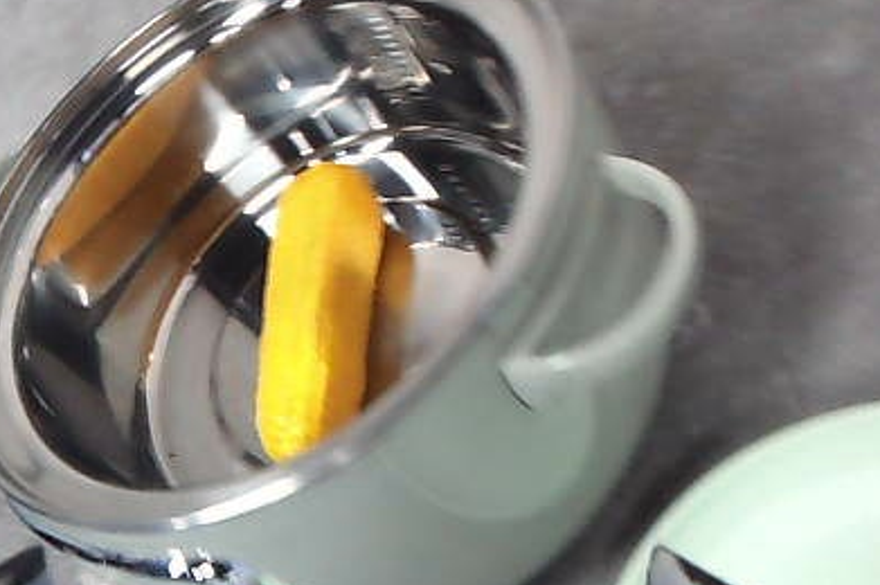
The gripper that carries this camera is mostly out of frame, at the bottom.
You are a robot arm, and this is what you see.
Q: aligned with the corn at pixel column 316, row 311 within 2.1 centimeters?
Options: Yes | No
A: No
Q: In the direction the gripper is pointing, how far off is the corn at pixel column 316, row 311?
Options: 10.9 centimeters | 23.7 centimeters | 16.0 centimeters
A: 23.7 centimeters
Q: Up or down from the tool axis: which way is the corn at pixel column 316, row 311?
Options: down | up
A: down
